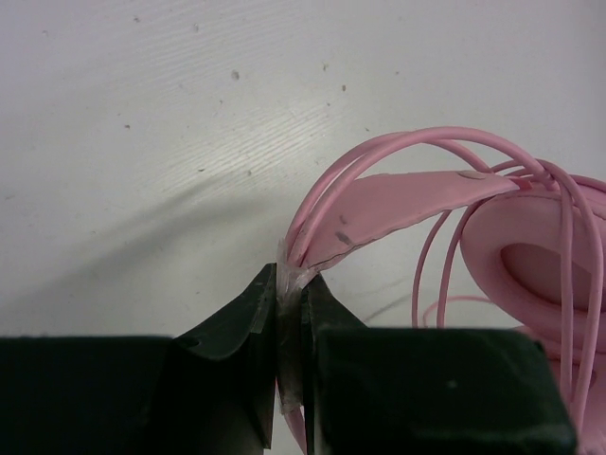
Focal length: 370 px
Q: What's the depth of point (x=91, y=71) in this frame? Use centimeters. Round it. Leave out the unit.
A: 26
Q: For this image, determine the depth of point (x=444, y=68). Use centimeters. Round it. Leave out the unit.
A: 41
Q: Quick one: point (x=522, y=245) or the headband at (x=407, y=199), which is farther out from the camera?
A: point (x=522, y=245)
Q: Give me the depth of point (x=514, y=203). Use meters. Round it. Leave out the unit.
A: 0.17
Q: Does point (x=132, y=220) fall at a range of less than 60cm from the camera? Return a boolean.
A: true
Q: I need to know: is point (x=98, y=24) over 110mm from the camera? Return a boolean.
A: true
